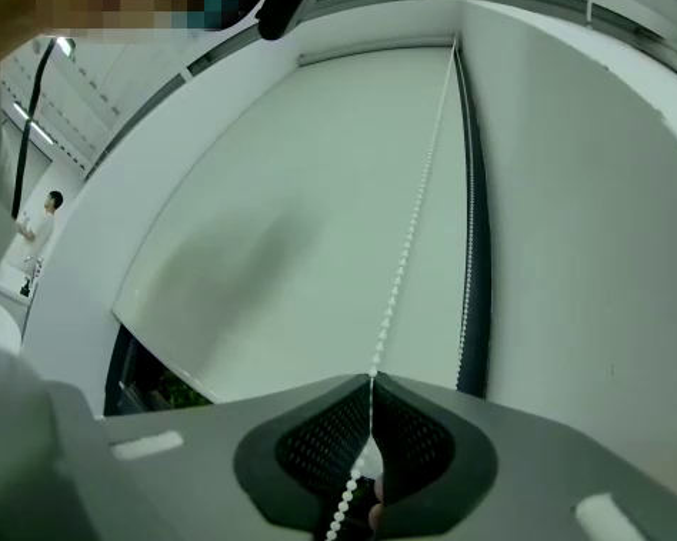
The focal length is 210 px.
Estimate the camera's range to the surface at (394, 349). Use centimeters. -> 21 cm.
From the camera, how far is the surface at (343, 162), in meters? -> 0.34 m.
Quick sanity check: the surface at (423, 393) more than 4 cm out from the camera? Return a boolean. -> True
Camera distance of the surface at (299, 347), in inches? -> 9 in.
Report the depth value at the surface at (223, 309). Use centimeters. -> 29 cm.
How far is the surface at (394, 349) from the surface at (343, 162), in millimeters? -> 302 mm.
